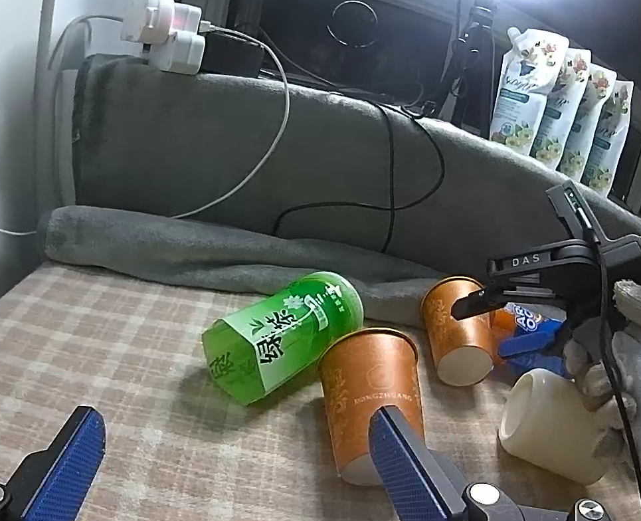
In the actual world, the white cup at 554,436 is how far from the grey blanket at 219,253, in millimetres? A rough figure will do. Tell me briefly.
Around 329 millimetres, point to point.

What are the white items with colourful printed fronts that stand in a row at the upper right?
They are white pouches with printed labels.

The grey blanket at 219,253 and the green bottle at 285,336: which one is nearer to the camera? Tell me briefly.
Pretty sure it's the green bottle.

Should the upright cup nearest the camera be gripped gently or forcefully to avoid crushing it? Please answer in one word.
Gently

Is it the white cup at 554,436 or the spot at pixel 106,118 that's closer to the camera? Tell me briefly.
I'd say the white cup at 554,436.

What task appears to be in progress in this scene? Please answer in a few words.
Grasping or sorting tabletop items

